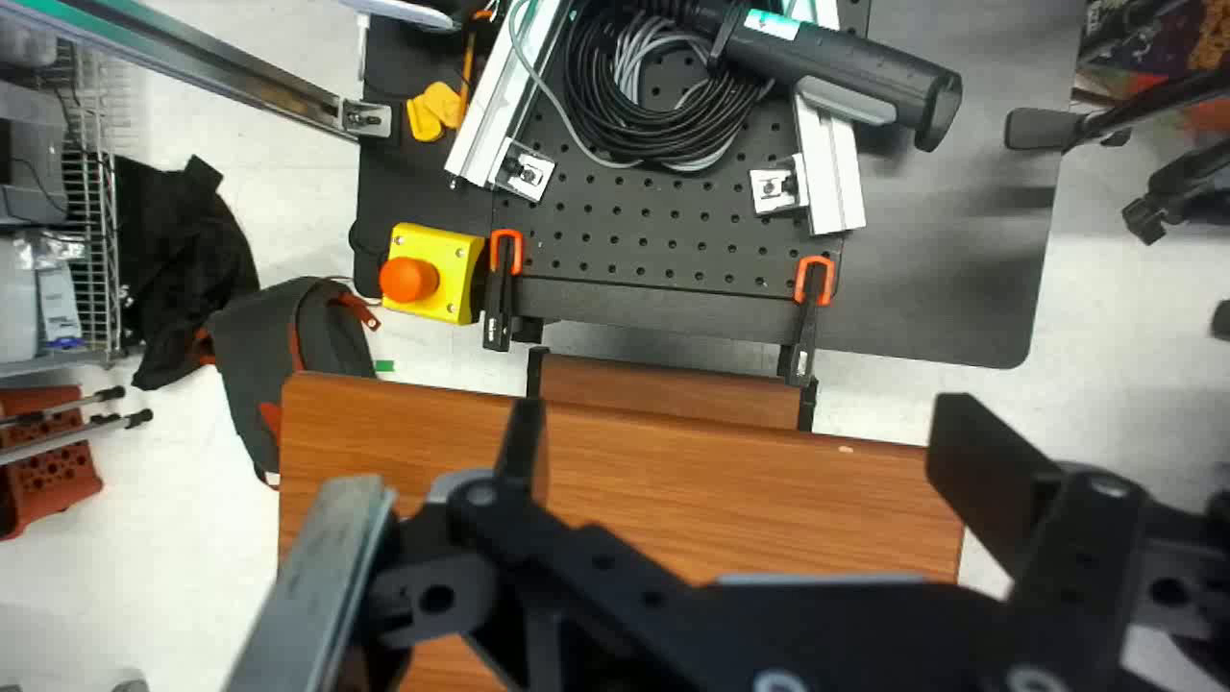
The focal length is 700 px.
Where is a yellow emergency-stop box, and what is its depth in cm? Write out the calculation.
Position in the image: (433, 256)
Endpoints: (385, 263), (472, 281)
Size in pixels = sqrt((472 - 385)^2 + (281 - 263)^2) = 89 px
Physical size ≈ 7.4 cm
Depth = focal length * physical size / size in pixels = 700 * 7.4 / 89 = 58.2 cm
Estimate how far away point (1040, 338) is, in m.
1.164
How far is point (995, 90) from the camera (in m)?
0.558
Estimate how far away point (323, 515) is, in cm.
10.7
